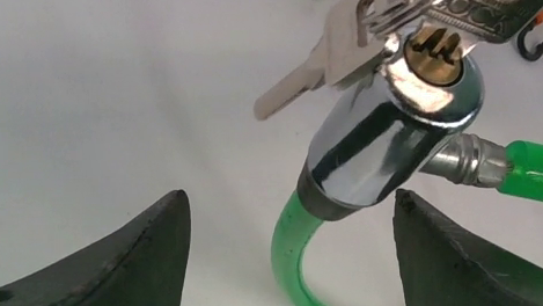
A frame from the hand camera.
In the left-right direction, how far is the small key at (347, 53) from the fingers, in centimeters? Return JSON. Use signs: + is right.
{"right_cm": 1}
